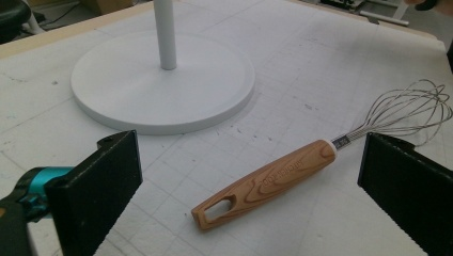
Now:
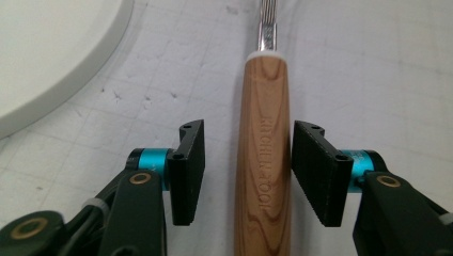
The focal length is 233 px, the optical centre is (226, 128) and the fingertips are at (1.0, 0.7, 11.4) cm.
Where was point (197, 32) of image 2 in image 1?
[286, 112]
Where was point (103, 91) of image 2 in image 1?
[231, 126]
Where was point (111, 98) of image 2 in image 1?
[235, 131]
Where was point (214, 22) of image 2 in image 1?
[297, 110]
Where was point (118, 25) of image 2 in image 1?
[246, 98]
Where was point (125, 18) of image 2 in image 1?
[249, 97]
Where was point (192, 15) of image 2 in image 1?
[285, 104]
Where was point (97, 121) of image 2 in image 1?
[227, 139]
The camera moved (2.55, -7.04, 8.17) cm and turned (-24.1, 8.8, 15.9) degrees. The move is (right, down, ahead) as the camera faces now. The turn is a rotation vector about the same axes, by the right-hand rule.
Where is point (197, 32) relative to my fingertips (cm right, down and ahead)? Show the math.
Match in image 1: (286, 112)
Lens distortion: small
Without the rotation = (286, 112) rotated by (24.1, -8.8, -15.9) degrees = (233, -6)
Disparity in y = -6 − 32 = -38 px
Pixels from centre = -6 − 128 = -134 px
Depth = (focal length × move down − pixels from centre × move ahead) ÷ disparity = (233 × (-7.04) − (-134) × 8.17) ÷ (-38) = (-1640.32 − (-1094.78)) ÷ (-38) = -545.54 ÷ (-38) = 14.4 cm
Right of the camera = (x − centre x) × depth ÷ focal length = (197 − 226) × 14.4 ÷ 233 = -1.8 cm
Down from the camera = (y − centre y) × depth ÷ focal length = (32 − 128) × 14.4 ÷ 233 = -5.9 cm
Offset = (right, down, depth) − fingertips = (-1.8, -5.9, 14.4) − (1.0, 0.7, 11.4) = (-2.8, -6.6, 3.0) cm
If I closed now, would that point be between the fingertips? no
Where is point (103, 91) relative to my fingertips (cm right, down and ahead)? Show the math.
Match in image 1: (231, 126)
Lens distortion: small
Without the rotation = (231, 126) rotated by (24.1, -8.8, -15.9) degrees = (178, 26)
Disparity in x = 178 − 103 = 75 px
Pixels from centre = 178 − 226 = -48 px
Depth = (focal length × move right − pixels from centre × move ahead) ÷ disparity = (233 × 2.55 − (-48) × 8.17) ÷ 75 = (594.15 − (-392.16)) ÷ 75 = 986.31 ÷ 75 = 13.2 cm
Right of the camera = (x − centre x) × depth ÷ focal length = (103 − 226) × 13.2 ÷ 233 = -7.0 cm
Down from the camera = (y − centre y) × depth ÷ focal length = (91 − 128) × 13.2 ÷ 233 = -2.1 cm
Offset = (right, down, depth) − fingertips = (-7.0, -2.1, 13.2) − (1.0, 0.7, 11.4) = (-8.0, -2.8, 1.8) cm
If I closed now, would that point be between the fingertips? no
